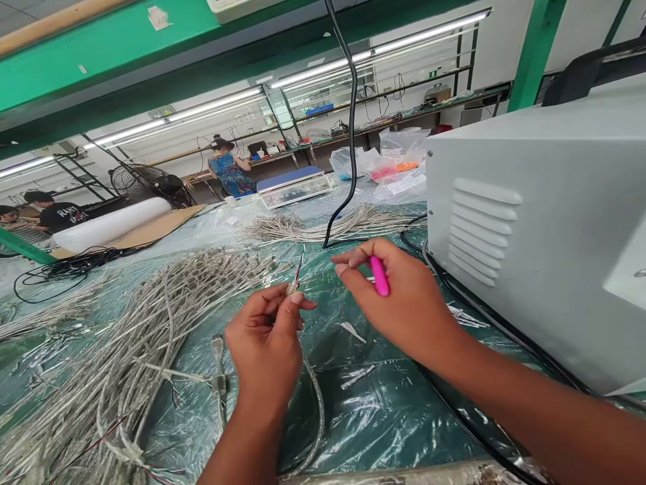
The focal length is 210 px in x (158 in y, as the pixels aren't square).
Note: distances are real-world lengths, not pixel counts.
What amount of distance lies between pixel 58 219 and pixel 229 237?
3.704 meters

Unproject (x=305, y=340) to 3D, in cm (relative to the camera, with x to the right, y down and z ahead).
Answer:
(-2.5, 17.9, 29.0)

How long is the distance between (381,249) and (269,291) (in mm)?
117

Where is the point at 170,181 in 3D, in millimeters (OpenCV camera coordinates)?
(-989, -519, 1308)

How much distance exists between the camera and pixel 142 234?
3.075 ft

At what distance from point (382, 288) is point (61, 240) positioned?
1386 mm

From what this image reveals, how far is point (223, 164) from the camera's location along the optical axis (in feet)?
7.529

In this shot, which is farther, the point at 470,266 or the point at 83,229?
the point at 83,229

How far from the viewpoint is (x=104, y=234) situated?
0.900 metres

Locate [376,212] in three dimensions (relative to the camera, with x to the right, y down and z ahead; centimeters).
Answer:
(13.9, -10.2, 57.5)

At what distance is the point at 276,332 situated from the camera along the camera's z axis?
180 mm

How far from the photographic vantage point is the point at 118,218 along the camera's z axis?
3.224 ft

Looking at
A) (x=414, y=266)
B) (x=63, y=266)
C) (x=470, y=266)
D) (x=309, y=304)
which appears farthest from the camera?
(x=63, y=266)

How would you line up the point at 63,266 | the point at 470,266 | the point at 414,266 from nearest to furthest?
1. the point at 414,266
2. the point at 470,266
3. the point at 63,266

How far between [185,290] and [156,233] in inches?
28.37

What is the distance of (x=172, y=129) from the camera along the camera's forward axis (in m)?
2.737

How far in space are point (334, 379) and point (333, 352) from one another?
0.036 m

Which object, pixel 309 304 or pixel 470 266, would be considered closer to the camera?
pixel 309 304

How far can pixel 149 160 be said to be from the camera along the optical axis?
3001mm

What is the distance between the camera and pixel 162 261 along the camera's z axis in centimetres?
68.3

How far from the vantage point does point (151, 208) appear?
3.570ft

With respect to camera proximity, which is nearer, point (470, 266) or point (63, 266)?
point (470, 266)

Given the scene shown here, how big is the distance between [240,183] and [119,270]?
211.7cm
